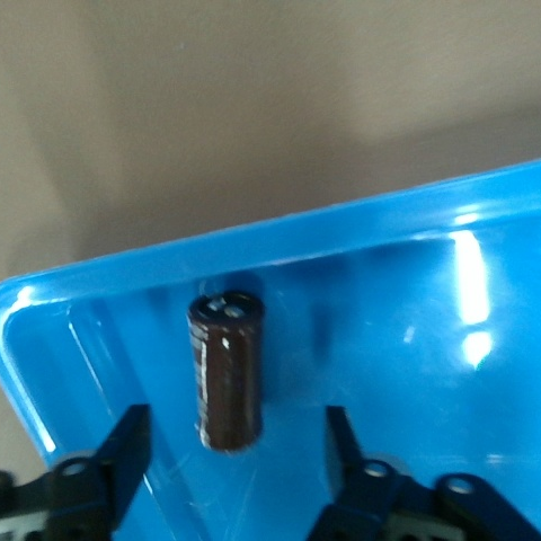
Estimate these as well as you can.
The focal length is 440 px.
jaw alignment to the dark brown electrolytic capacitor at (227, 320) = left 0.003 m / up 0.046 m
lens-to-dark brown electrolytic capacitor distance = 0.160 m
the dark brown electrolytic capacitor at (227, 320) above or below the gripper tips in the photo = above
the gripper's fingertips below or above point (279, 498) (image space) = above
